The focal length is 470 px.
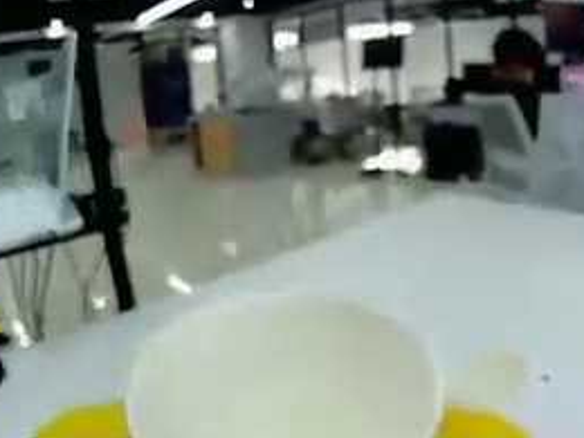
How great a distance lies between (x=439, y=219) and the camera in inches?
38.37

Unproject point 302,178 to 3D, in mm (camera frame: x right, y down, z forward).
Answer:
(115, -451, 5319)

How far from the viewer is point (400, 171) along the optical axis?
5.173 m

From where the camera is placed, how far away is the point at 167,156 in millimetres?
6249

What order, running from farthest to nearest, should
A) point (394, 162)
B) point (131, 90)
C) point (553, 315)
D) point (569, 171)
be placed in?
1. point (131, 90)
2. point (394, 162)
3. point (569, 171)
4. point (553, 315)

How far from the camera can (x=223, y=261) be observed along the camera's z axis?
10.468ft

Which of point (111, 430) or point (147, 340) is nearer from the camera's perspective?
point (111, 430)

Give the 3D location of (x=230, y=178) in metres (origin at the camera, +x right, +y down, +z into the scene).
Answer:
(-0.722, -0.473, 5.542)

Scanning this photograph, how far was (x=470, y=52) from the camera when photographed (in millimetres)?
5480

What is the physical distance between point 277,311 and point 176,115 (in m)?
6.276

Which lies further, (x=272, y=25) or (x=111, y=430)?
(x=272, y=25)

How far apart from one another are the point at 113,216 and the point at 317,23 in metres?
5.589

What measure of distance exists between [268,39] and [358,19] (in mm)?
1186

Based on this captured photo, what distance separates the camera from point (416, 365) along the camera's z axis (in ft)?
0.314

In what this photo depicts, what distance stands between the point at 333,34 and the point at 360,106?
993 mm

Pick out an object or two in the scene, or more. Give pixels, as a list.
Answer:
- paper cup [284,436]

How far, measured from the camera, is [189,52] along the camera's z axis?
581.5 centimetres

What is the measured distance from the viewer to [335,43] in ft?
18.953
